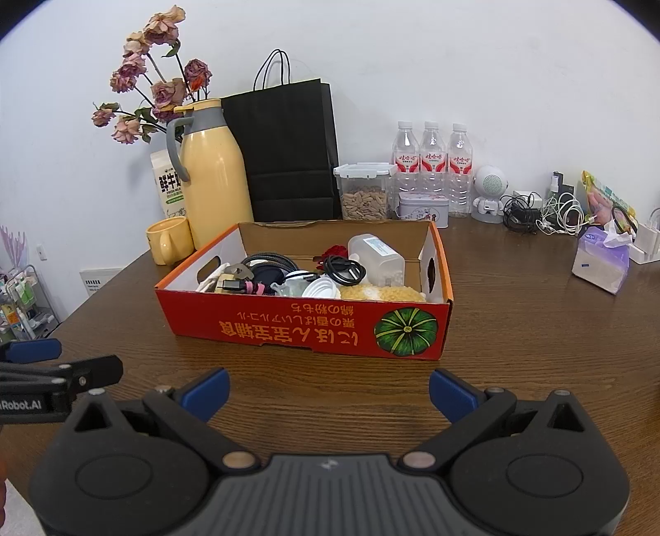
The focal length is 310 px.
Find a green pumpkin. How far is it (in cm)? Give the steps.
Pixel: (404, 332)
Opposite edges: (375, 335), (437, 328)
Span in the image = √((437 - 375)² + (335 - 328)²) = 62 px
Actual span ≈ 5.8 cm
Distance = focal length × actual span / span in the image = 310 × 5.8 / 62 = 29.0 cm
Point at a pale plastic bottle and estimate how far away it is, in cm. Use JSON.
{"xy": [459, 149], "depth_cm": 59.2}
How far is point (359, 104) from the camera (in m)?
0.61
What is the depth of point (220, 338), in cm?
33.8
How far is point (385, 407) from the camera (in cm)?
25.1
